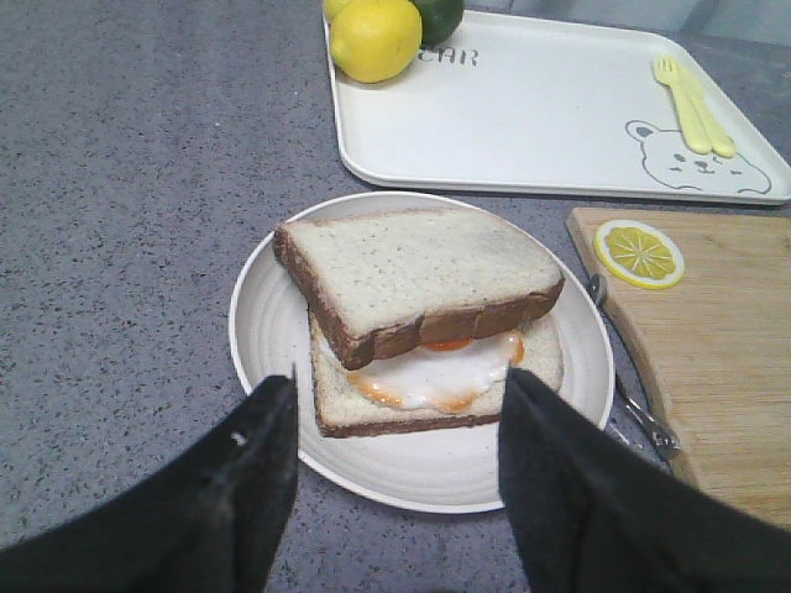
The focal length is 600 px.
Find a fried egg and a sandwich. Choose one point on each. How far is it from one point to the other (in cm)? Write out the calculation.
Fried egg: at (443, 376), depth ~ 29.9 cm
Sandwich: at (429, 299), depth ~ 28.8 cm
Offset in the image plane ~ 3.9 cm
Depth offset = 29.9 - 28.8 = 1.1 cm
Straight-line distance = sqrt(offset in the image plane**2 + depth offset**2) = sqrt(3.9**2 + 1.1**2) = 4.1 cm
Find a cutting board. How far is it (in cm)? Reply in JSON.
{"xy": [707, 340], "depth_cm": 35.7}
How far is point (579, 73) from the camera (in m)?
0.585
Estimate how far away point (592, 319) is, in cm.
33.9
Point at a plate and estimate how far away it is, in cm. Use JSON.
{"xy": [435, 470], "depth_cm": 28.8}
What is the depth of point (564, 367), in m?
0.334
